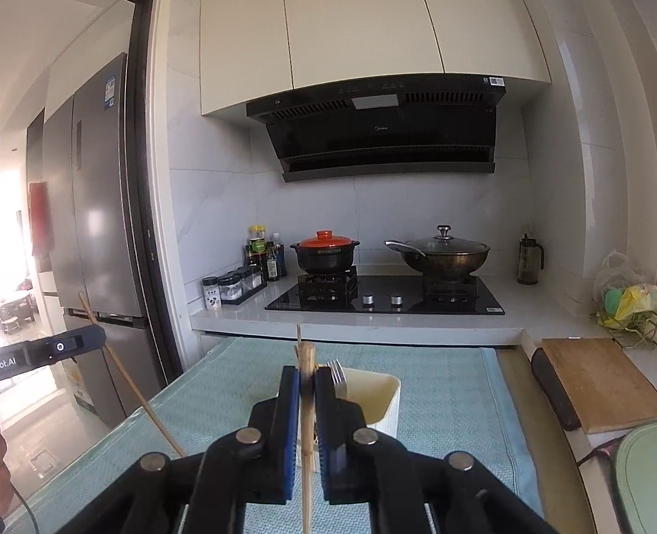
camera to point (356, 257) longer than camera to point (138, 188)? Answer yes or no.
yes
depth of point (412, 223)
Use a full sentence.
In camera coordinates, point (412, 223) has a depth of 4.1 ft.
Looking at this photo, would you say point (426, 127) is nearer to the camera than point (228, 175)? Answer yes or no.
yes
I'd like the distance from the camera to point (244, 162). Use a full sentence.
The z-distance from the camera to point (244, 162) is 4.3 ft.
Checking: how far is point (82, 429) from my camera right now? Use a full sentence.
Along the camera's viewing axis, point (82, 429) is 4.5 ft out.
